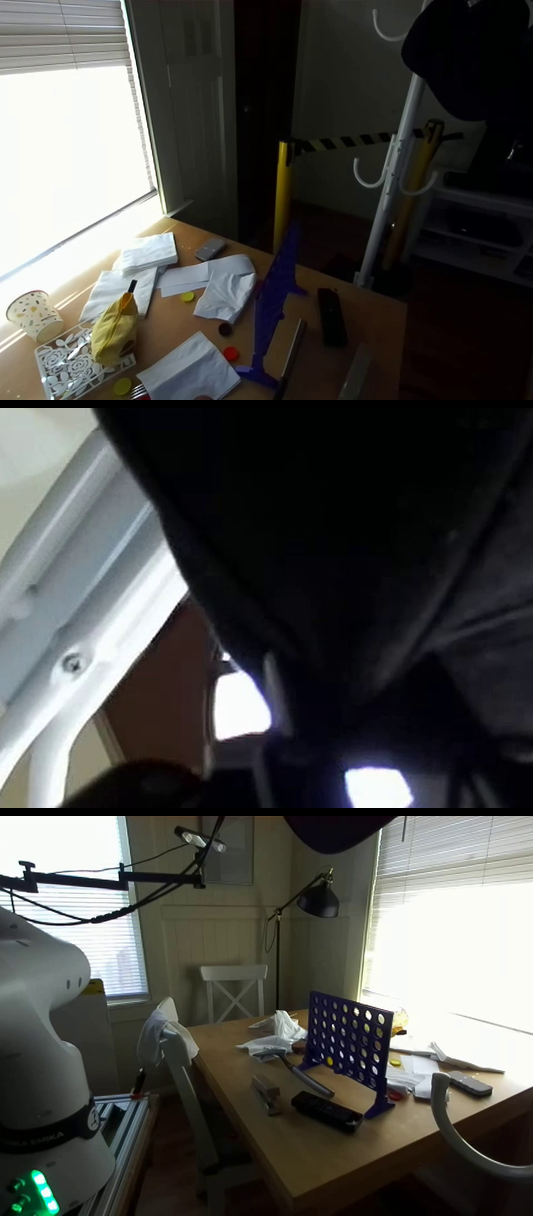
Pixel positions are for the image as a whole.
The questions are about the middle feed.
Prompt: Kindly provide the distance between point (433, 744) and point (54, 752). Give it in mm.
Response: 282 mm.

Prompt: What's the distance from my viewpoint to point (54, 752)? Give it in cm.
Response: 39.6 cm.

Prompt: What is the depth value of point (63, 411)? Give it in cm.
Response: 152.7 cm.

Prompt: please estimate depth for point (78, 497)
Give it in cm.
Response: 35.5 cm.

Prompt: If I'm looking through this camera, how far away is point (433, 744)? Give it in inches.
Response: 5.5 in.

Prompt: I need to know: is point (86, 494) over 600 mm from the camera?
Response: No.

